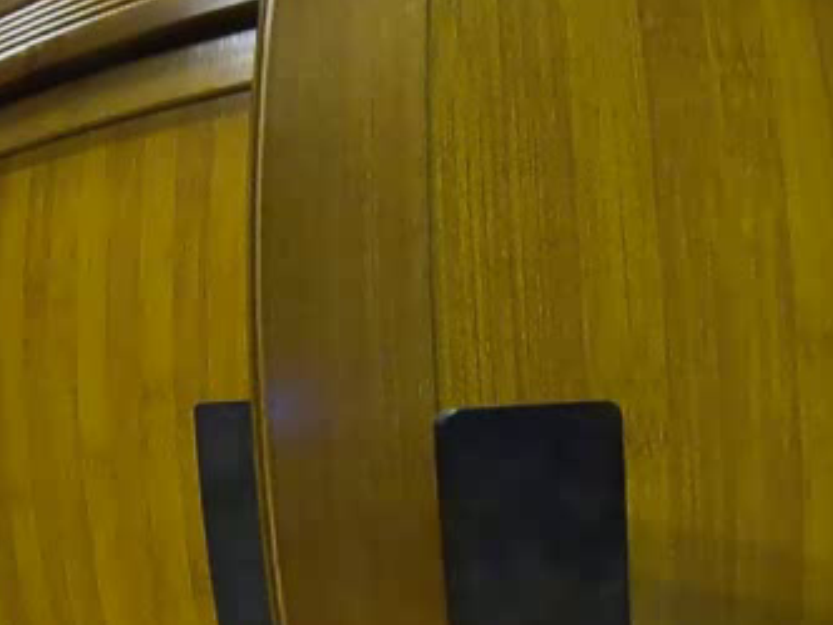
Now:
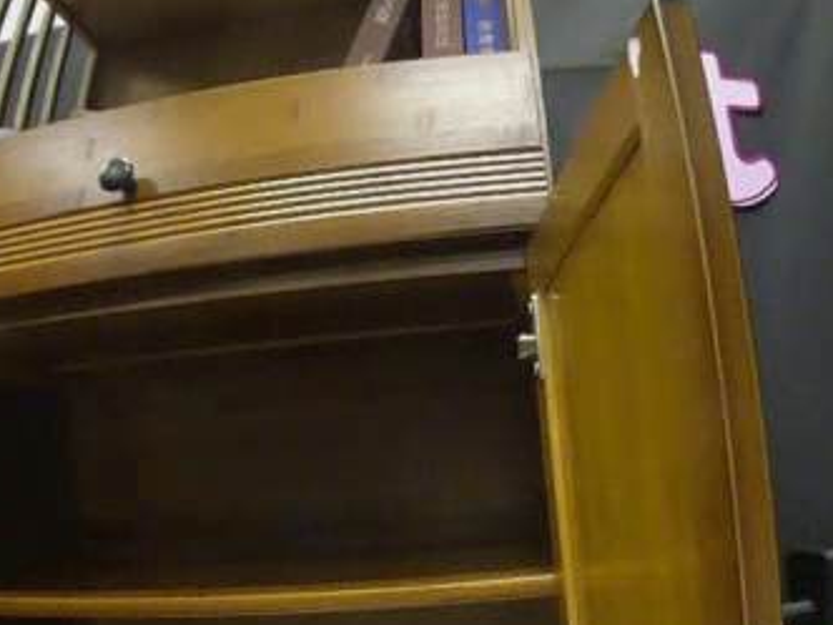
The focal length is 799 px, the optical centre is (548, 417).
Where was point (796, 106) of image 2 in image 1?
out of view
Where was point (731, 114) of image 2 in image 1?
out of view
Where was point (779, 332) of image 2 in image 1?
out of view
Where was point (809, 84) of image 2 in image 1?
out of view
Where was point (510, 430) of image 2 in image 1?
out of view
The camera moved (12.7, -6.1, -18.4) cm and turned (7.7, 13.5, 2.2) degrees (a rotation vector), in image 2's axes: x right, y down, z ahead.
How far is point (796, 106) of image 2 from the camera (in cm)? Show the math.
Match in image 1: out of view, so can't triangulate
Estimated depth ≈ 117.1 cm
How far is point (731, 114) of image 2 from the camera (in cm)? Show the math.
Match in image 1: out of view, so can't triangulate
Estimated depth ≈ 116.4 cm
